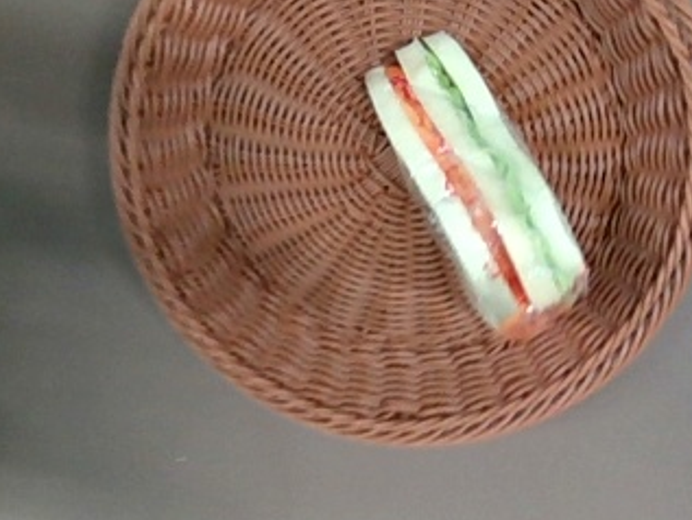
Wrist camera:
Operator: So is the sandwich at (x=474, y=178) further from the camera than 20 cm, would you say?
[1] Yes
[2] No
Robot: 1
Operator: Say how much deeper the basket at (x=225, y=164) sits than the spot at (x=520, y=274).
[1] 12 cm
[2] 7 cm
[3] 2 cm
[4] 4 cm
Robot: 1
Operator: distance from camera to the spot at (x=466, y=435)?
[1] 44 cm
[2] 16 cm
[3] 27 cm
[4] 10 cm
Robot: 1
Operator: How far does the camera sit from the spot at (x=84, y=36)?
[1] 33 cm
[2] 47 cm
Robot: 2
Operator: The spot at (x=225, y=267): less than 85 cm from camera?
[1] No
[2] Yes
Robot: 2
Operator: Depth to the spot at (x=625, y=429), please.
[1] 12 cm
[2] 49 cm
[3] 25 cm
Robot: 2
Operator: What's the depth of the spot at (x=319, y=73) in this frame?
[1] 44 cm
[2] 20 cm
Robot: 1
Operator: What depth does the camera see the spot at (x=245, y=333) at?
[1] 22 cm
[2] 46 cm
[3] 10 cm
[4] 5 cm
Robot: 2
